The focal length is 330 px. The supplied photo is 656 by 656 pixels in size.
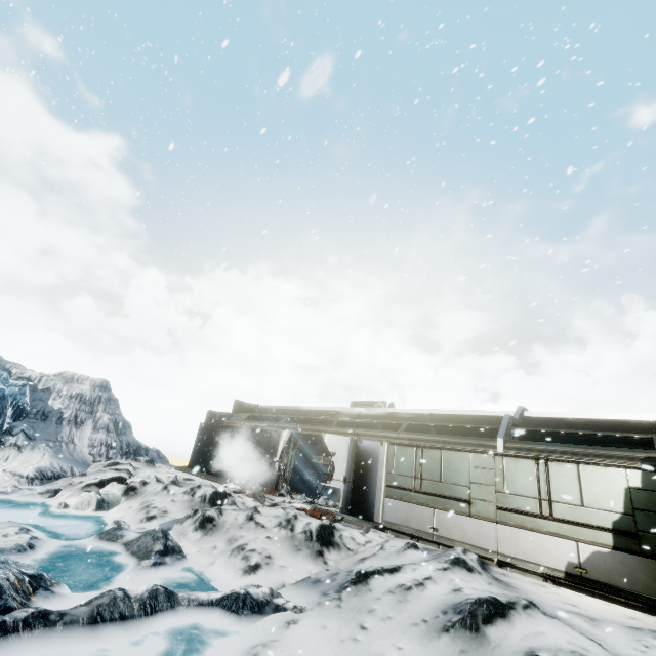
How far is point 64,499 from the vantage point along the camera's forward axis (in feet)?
38.5

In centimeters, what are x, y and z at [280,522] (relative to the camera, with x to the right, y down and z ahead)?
(-140, 569, 960)

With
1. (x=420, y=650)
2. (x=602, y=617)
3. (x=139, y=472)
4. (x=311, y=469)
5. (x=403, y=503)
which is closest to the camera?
(x=420, y=650)

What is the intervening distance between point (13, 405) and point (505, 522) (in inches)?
931

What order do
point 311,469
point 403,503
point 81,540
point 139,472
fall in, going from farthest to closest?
point 311,469 → point 139,472 → point 403,503 → point 81,540

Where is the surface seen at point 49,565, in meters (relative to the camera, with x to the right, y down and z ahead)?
(-6.21, 5.30, 7.32)

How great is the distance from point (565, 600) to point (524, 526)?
174 cm

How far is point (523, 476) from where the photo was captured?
29.7ft

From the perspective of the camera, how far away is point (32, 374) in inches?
849

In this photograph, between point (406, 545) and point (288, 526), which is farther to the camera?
point (288, 526)

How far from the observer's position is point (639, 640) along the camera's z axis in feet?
17.7

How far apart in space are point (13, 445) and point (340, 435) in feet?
51.9

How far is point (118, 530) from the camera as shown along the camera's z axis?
29.6ft

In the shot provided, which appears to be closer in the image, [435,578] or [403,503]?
[435,578]

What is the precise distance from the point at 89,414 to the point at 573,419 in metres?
25.1

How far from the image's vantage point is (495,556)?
28.8ft

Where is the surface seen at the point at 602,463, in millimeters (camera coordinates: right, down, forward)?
(6759, 3348, 8086)

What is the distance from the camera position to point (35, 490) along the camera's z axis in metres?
12.5

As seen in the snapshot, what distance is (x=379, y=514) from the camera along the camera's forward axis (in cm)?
1147

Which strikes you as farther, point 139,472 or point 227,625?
point 139,472

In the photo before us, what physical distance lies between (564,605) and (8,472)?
766 inches

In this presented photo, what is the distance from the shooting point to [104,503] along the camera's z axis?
11.7 meters

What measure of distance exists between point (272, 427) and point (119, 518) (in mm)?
7567
